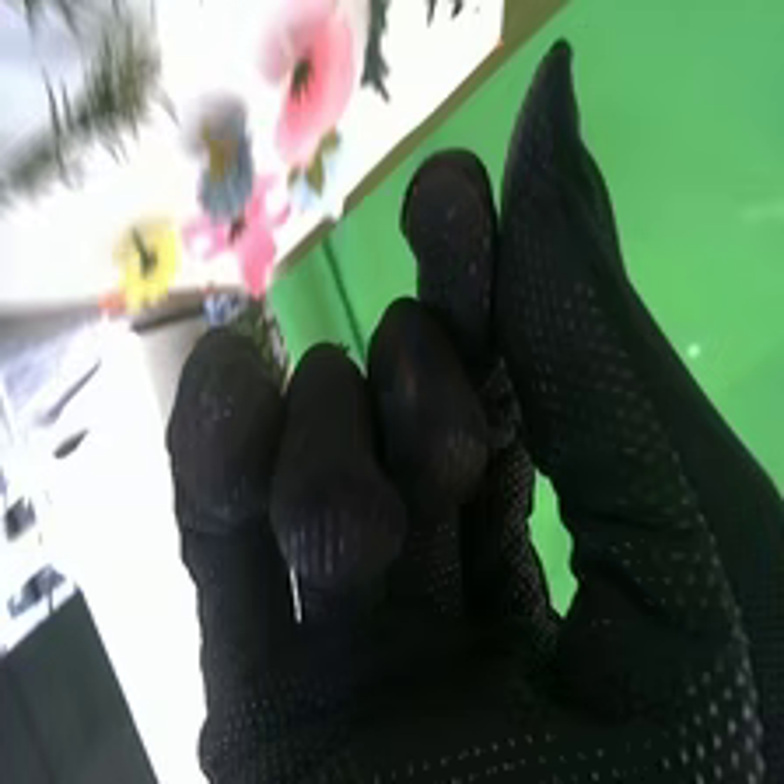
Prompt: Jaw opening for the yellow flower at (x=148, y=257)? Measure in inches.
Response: roughly 1.3 in

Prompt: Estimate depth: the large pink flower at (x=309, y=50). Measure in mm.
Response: roughly 201 mm

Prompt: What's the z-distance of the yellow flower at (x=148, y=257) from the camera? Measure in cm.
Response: roughly 24.9 cm

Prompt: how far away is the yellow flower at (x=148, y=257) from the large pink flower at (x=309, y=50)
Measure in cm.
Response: roughly 13.2 cm

